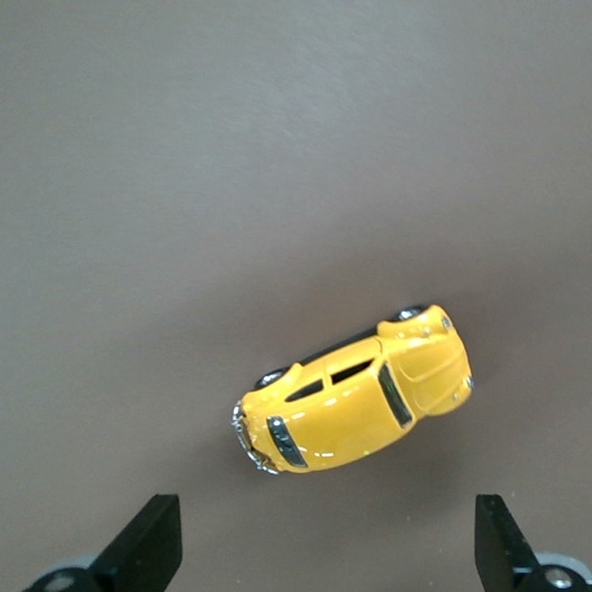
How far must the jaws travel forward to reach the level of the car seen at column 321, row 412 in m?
0.044 m

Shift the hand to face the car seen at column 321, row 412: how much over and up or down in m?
left 0.006 m, up 0.018 m

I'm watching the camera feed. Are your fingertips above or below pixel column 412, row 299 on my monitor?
below

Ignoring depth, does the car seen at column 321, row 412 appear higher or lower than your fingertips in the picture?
higher

